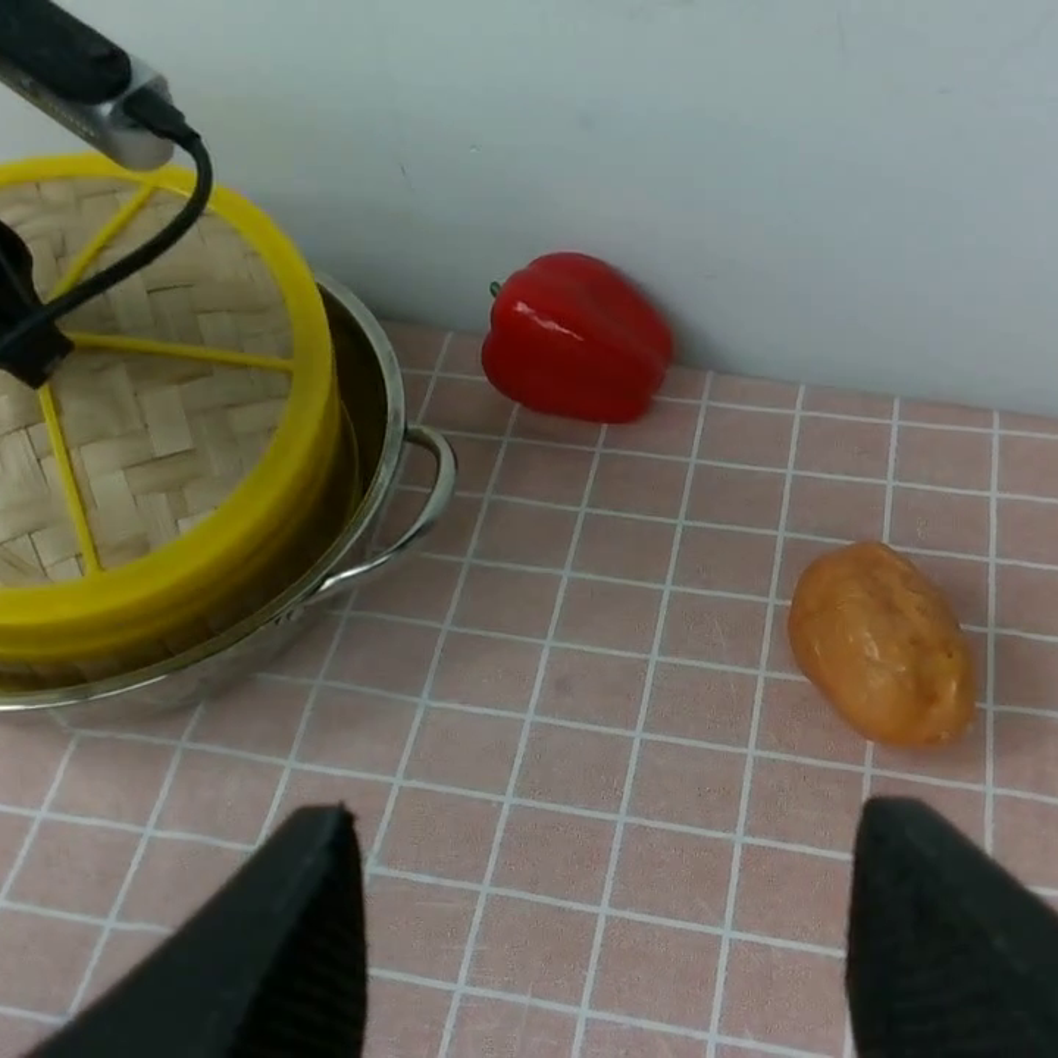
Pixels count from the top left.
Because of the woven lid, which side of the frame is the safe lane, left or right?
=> right
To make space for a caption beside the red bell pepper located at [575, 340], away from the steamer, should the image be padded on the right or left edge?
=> right
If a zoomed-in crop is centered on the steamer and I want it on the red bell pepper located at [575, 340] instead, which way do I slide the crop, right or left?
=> right
